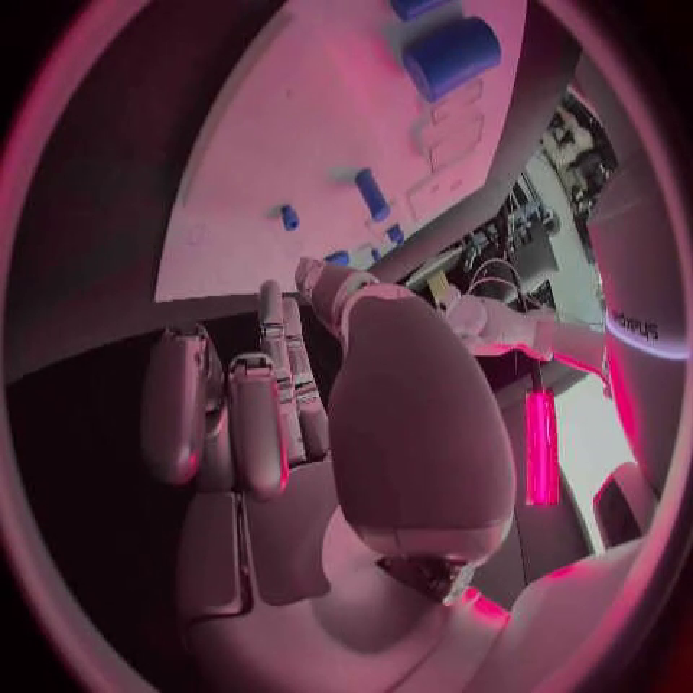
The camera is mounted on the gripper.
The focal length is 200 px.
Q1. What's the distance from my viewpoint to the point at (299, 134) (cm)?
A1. 9.5 cm

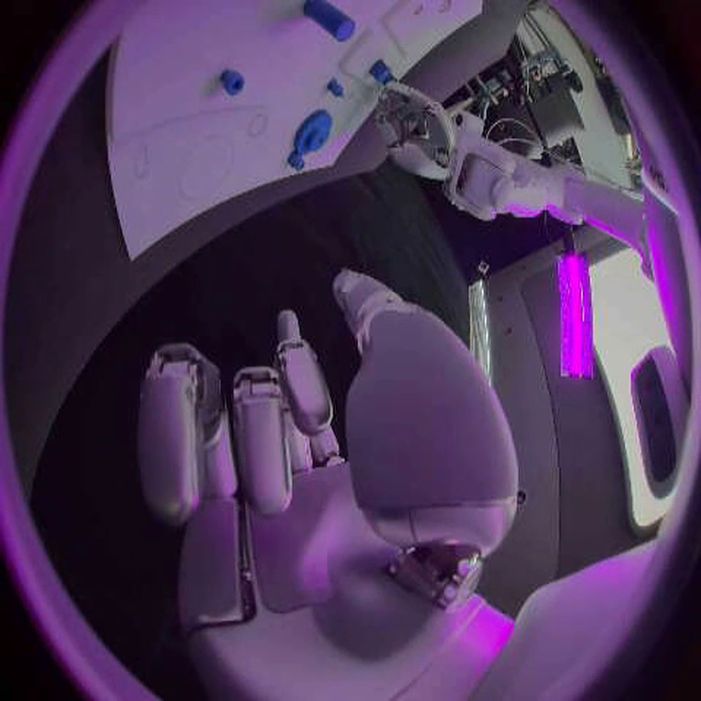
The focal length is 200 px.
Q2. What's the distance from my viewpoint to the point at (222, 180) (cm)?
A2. 16.4 cm

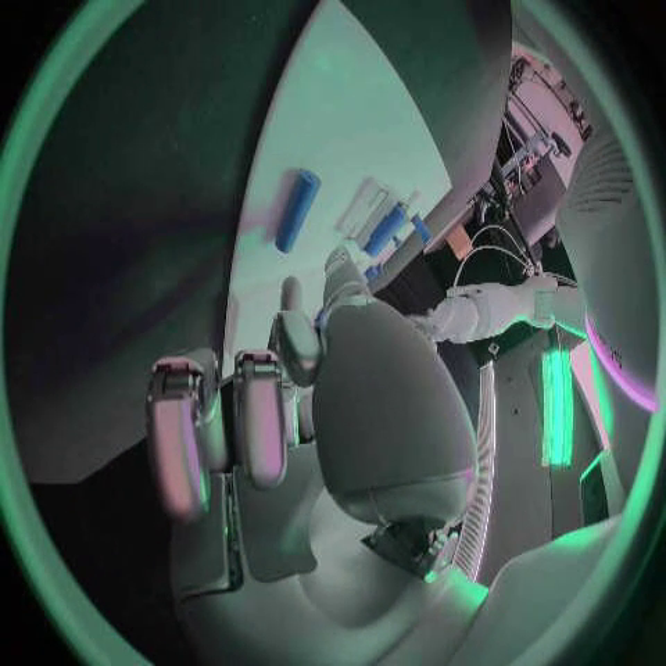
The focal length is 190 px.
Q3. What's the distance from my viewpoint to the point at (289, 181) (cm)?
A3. 10.3 cm

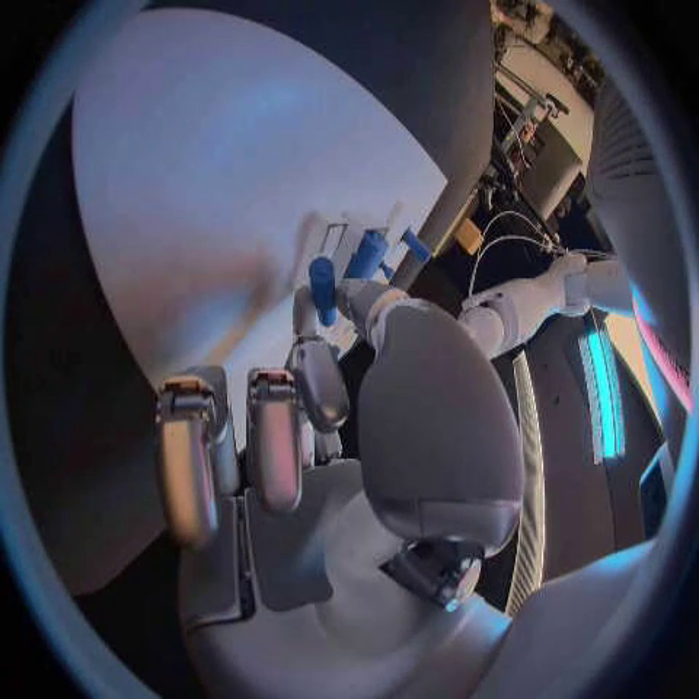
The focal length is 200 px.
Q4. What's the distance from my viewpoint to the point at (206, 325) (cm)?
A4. 9.6 cm

